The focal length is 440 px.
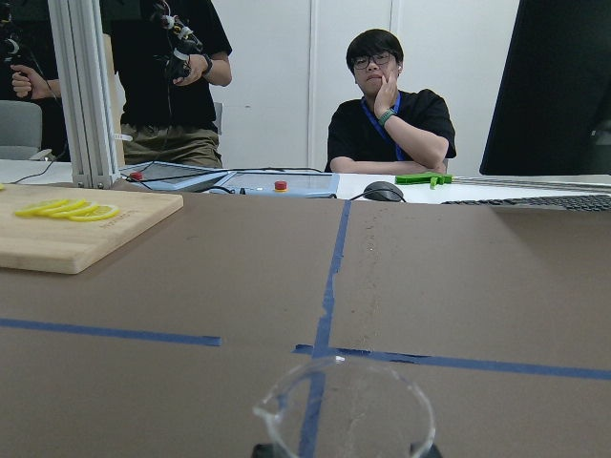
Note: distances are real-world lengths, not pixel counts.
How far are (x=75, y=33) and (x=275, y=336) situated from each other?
1.813 feet

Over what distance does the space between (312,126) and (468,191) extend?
1.503 meters

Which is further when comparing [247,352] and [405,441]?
[247,352]

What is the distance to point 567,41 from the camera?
0.637 m

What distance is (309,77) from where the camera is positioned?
244.6 cm

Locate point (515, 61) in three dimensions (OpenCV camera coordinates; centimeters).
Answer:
(30.2, -24.1, 63.8)

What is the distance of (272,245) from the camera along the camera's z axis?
49.6cm

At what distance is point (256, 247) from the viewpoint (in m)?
0.489

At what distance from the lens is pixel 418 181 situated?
1.238 metres

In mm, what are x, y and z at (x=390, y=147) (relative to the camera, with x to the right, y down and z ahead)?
(296, -281, 1549)

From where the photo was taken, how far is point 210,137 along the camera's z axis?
5.705 ft

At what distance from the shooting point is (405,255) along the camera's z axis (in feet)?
1.558

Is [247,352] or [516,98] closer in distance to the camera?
[247,352]

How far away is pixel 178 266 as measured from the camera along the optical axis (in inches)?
17.25

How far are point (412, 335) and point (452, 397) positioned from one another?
0.222ft

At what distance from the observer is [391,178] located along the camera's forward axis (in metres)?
1.290

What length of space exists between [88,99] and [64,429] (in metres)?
0.545

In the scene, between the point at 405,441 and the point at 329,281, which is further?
the point at 329,281

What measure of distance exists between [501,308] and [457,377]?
4.36 inches

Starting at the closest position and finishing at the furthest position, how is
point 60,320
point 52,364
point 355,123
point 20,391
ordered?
point 20,391, point 52,364, point 60,320, point 355,123

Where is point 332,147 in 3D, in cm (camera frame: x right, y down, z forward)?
(9.4, -29.0, 159.4)

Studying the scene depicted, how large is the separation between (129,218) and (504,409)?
436mm

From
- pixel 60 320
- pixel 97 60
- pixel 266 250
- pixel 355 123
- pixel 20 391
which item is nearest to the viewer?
pixel 20 391
